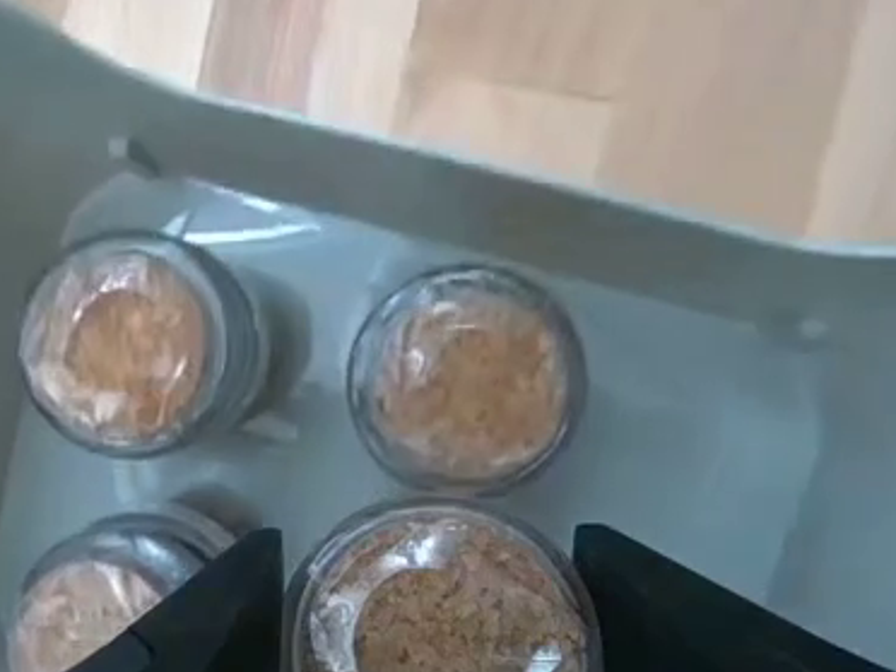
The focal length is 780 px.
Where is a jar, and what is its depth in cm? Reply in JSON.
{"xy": [444, 641], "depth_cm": 8.5}
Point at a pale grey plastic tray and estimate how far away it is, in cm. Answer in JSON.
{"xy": [846, 425], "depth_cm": 15.6}
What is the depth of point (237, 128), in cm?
13.4
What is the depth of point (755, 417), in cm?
16.5
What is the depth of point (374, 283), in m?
0.167
